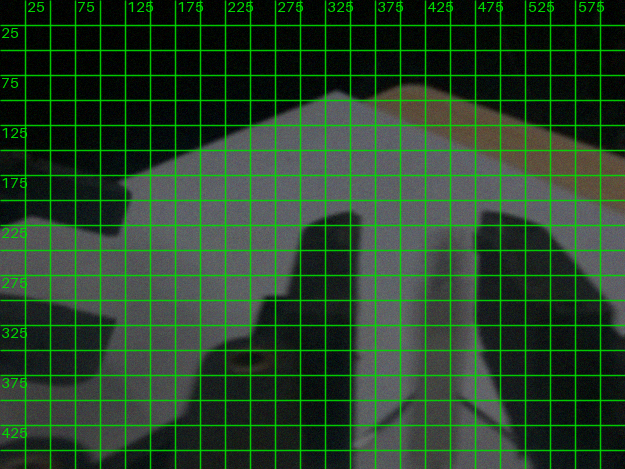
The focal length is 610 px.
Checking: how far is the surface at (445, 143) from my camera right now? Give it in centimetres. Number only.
44.6

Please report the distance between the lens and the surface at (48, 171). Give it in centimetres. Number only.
25.2

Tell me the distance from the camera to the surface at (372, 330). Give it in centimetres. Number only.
30.2

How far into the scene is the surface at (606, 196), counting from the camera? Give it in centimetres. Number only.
40.2

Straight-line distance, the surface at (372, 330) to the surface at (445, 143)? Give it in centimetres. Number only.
19.7

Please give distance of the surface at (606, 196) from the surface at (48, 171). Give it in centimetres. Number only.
34.3

